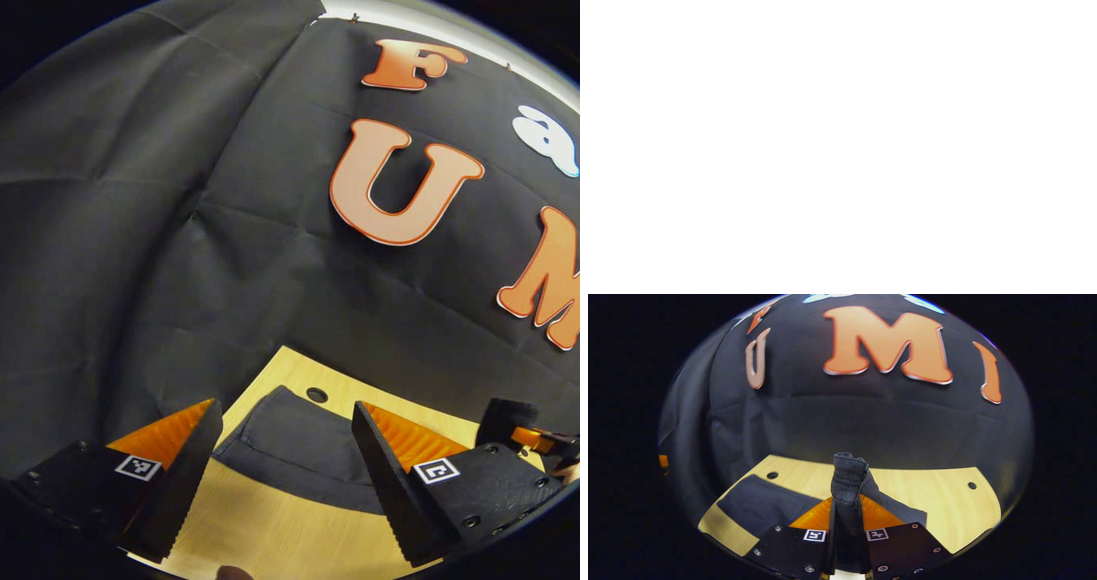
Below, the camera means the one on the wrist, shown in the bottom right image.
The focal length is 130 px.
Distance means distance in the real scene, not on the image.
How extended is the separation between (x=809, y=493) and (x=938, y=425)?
1.996 feet

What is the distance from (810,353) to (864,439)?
43.1cm

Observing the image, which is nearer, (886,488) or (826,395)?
(826,395)

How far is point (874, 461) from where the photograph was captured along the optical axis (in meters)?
0.572

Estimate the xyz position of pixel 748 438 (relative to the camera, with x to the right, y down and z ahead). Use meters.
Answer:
(-0.586, -0.014, 0.631)

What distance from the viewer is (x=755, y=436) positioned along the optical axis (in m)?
0.624

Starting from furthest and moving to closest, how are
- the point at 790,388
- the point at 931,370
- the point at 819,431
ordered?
1. the point at 819,431
2. the point at 790,388
3. the point at 931,370

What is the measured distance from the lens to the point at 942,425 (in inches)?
14.95

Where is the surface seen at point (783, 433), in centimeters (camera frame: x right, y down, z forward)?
(-28.6, -3.9, 57.1)

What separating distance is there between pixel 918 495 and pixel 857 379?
1.846 ft

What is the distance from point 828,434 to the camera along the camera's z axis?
1.688ft

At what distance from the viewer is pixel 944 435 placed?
40.1 cm

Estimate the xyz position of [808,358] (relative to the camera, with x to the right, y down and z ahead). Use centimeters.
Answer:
(-12.1, -32.7, 34.9)

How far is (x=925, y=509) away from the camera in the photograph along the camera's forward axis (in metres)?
0.343

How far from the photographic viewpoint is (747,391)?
47.2cm

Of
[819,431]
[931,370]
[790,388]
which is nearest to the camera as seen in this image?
[931,370]

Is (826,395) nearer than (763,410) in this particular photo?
Yes

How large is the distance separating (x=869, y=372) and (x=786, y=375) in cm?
30.7

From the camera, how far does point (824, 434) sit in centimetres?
52.1

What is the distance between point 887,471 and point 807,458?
1.361 feet

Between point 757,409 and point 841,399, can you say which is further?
point 757,409

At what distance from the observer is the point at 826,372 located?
370mm

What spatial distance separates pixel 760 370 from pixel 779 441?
429mm
